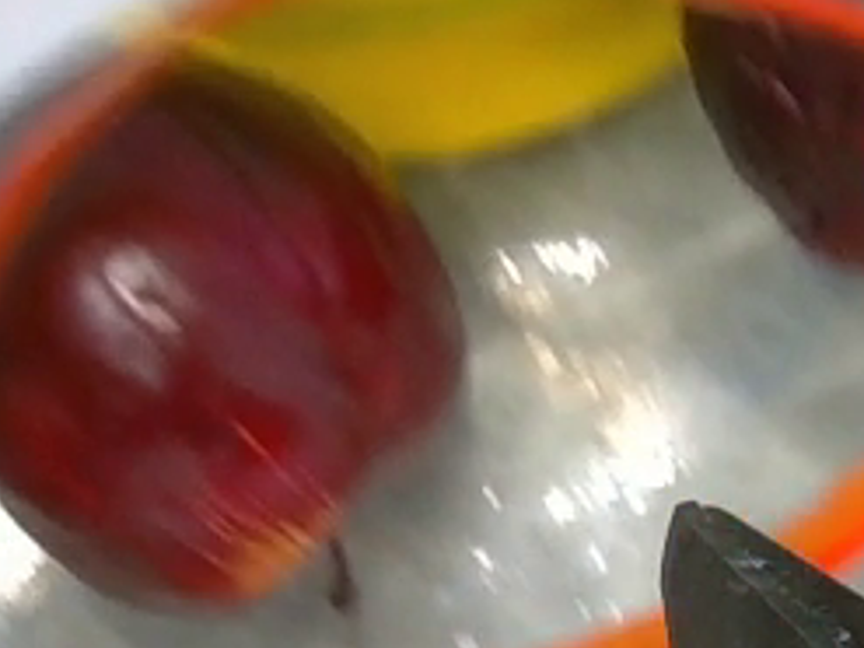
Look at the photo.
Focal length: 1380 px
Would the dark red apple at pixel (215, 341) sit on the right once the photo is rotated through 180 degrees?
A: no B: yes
B

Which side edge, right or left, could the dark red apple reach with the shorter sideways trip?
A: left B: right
A

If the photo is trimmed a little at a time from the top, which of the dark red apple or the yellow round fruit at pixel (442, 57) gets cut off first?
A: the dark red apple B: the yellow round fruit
B

